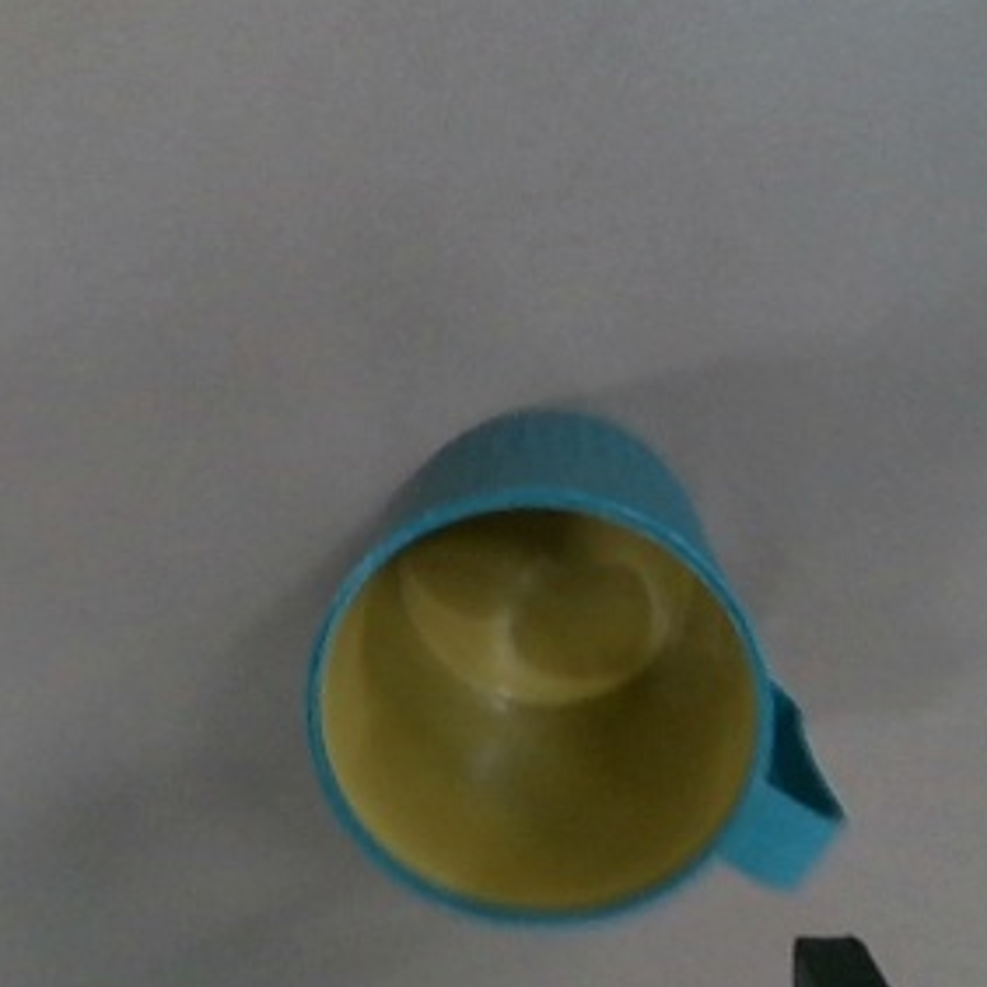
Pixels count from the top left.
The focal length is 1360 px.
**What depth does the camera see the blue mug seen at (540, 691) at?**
33.0 centimeters

